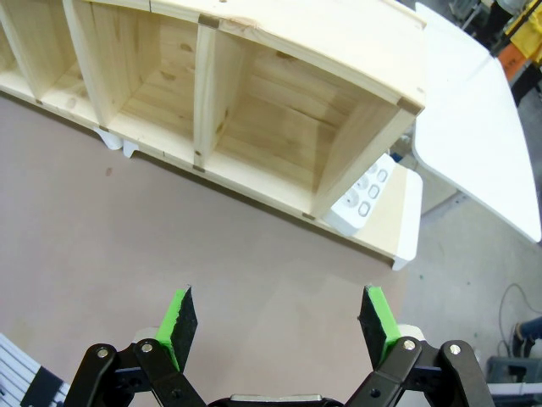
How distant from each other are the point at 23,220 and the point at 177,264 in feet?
1.008

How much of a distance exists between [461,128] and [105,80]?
971mm

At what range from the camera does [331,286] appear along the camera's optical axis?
0.513m

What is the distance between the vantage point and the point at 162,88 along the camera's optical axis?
0.510 meters

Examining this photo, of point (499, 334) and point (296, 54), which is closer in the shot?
point (296, 54)

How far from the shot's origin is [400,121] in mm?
262

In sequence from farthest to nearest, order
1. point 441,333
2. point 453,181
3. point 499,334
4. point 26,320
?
point 499,334
point 441,333
point 453,181
point 26,320

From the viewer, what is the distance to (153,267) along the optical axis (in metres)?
0.459

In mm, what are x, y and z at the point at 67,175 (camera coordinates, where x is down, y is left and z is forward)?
(-67, 375, 477)

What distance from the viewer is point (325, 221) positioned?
492mm

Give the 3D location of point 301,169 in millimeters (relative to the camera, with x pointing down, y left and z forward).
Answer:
(-70, -51, 506)

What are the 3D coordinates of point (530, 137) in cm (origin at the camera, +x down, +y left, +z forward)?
(-87.8, -308.7, 263.8)

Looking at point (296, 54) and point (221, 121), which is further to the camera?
point (221, 121)

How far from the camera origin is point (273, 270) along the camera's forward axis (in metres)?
0.501

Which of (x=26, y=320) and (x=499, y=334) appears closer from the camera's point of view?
(x=26, y=320)

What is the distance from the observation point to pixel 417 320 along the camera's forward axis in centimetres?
150.3

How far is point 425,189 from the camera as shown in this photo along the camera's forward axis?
1759 millimetres

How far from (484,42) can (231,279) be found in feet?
15.219

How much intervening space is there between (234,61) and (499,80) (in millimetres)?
1495

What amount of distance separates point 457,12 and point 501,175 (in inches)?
195.48

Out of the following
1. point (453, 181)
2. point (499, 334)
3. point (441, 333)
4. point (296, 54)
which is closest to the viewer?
point (296, 54)

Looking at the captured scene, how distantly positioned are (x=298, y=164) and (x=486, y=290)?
198.7cm

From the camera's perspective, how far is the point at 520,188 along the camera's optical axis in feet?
2.686
